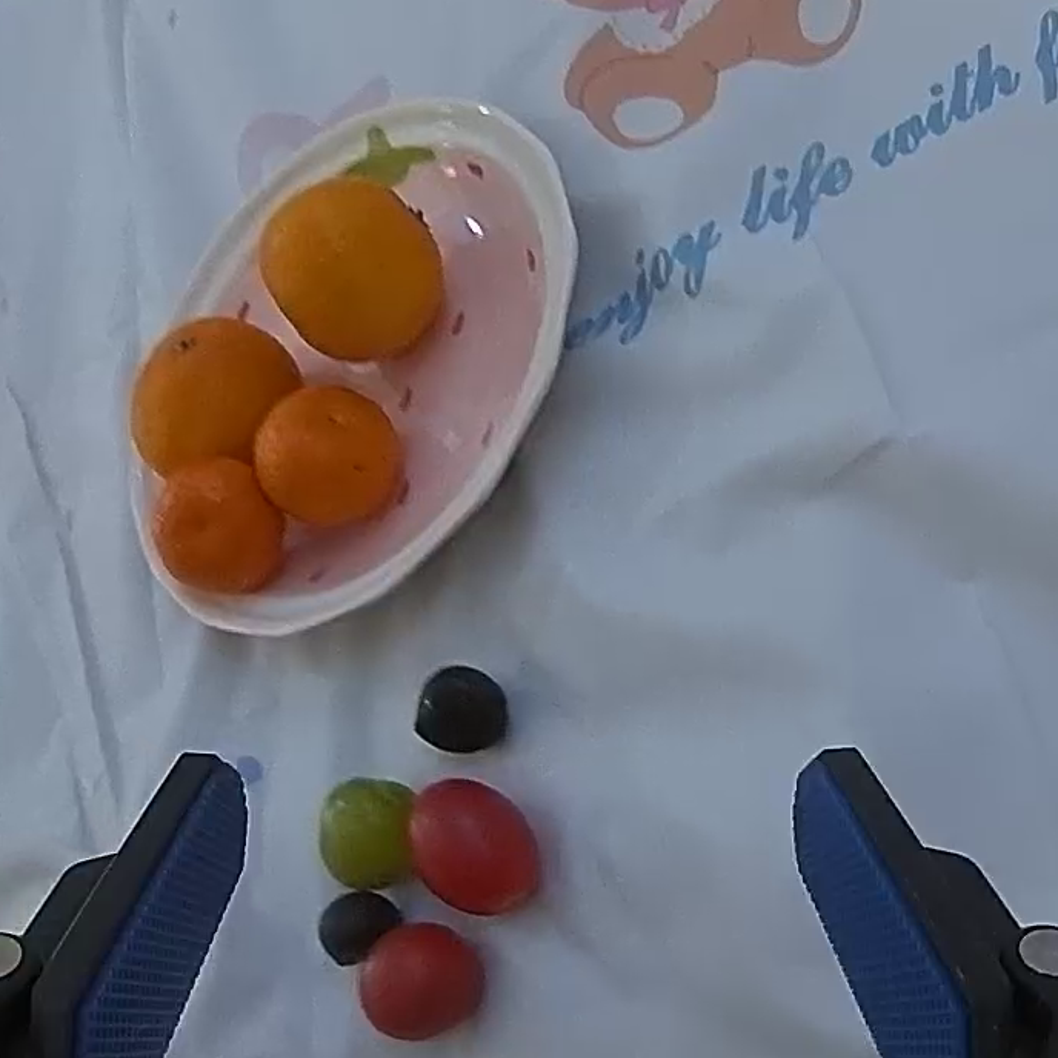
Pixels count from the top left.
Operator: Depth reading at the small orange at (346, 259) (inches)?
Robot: 11.2 inches
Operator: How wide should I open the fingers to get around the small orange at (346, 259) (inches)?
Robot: 2.1 inches
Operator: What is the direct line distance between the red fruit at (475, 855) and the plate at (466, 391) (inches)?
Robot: 5.7 inches
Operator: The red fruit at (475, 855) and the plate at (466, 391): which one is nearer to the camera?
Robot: the red fruit
